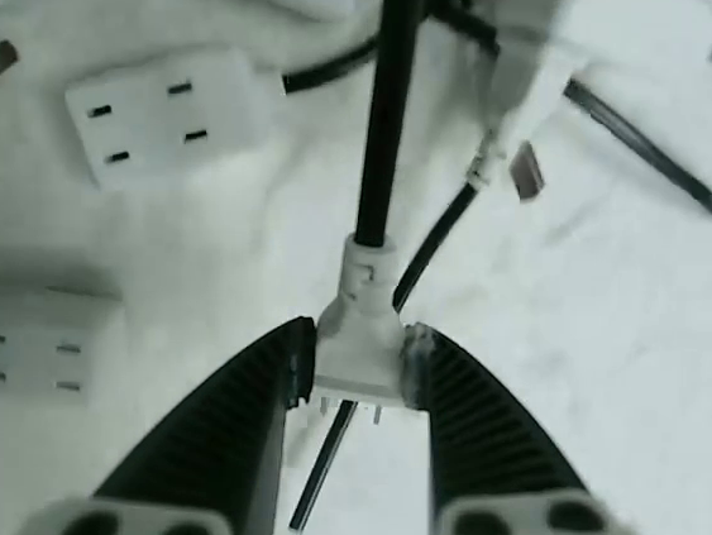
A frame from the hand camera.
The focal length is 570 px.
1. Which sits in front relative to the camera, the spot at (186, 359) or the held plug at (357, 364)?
the held plug at (357, 364)
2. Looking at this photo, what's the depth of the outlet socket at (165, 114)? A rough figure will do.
161 mm
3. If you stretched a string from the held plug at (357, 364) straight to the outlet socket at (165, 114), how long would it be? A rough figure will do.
91 mm
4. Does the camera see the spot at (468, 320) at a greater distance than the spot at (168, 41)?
yes
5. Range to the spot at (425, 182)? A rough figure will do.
181 mm
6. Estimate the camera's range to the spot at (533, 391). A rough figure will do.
204 mm
